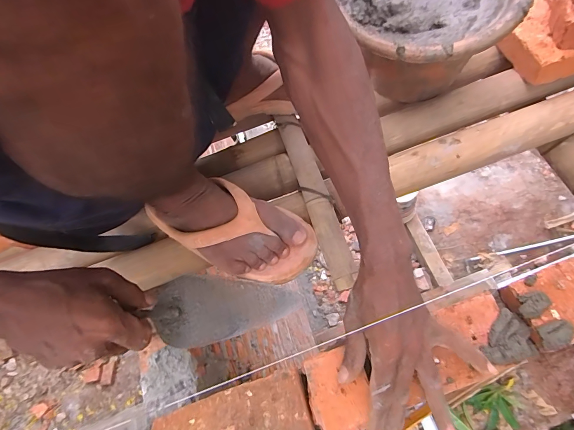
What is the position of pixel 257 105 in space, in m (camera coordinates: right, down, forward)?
(-0.046, -0.176, 0.536)

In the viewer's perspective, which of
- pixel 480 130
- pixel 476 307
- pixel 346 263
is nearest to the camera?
pixel 476 307

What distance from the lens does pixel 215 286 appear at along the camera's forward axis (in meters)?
0.437

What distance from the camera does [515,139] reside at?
0.456 meters

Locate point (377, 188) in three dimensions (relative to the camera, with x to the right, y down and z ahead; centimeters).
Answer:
(9.0, -2.6, 31.9)

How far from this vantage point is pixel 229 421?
0.350 meters

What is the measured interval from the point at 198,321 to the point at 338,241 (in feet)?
0.661

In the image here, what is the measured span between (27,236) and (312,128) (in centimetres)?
35.1

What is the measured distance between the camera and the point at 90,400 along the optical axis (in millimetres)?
2356

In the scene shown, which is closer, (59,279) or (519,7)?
(59,279)

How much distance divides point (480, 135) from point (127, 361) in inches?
102.70

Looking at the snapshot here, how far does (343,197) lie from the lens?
0.334m

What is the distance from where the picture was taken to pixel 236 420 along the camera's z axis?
34.9cm

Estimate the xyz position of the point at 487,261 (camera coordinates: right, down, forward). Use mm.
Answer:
(1579, 364, 2433)

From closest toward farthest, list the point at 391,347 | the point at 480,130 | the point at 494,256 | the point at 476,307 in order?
the point at 391,347 → the point at 476,307 → the point at 480,130 → the point at 494,256

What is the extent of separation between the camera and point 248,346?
31.02 inches

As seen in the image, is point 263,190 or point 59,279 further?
point 263,190

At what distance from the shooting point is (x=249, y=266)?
44.2cm

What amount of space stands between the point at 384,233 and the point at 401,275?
45 mm

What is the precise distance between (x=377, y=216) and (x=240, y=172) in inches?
10.46

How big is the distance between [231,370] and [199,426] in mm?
303

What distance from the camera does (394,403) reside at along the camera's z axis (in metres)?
0.306
